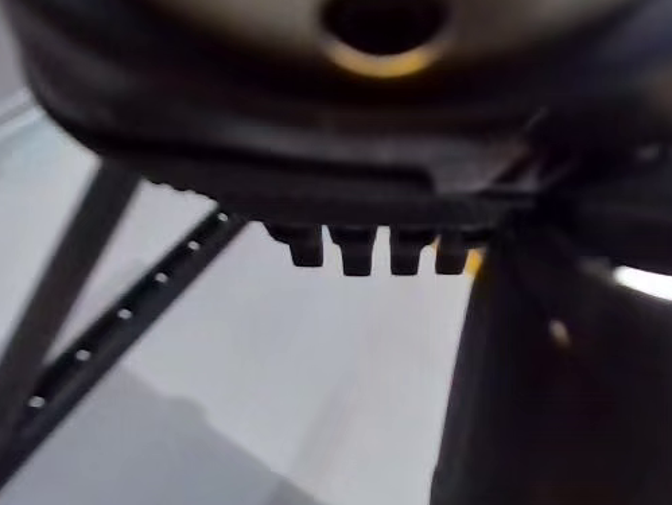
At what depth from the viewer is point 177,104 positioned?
0.155 feet

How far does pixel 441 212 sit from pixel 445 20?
22 millimetres

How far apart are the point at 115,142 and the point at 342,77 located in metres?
0.028

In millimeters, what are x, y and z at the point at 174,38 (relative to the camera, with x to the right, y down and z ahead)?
(-16, -21, 45)

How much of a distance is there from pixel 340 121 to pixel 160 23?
0.019 m

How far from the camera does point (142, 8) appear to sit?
4.3 cm

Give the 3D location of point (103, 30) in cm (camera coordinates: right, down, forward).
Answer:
(-2.2, -2.1, 4.4)

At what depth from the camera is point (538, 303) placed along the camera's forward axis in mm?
47

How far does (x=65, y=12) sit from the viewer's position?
0.043 meters

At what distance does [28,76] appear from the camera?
0.164 feet

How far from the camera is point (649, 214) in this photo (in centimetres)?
4.7

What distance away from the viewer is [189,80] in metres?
0.046

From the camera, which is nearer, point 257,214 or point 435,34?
point 435,34

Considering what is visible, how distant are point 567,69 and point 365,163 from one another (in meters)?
0.024

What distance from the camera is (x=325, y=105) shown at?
4.7cm

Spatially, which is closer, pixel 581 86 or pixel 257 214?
pixel 581 86

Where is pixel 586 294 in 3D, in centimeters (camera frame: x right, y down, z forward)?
(2.9, 0.5, 4.4)

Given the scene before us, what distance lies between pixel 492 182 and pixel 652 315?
0.92 inches

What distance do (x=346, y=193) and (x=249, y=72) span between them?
17 mm

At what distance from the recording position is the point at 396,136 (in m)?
0.048
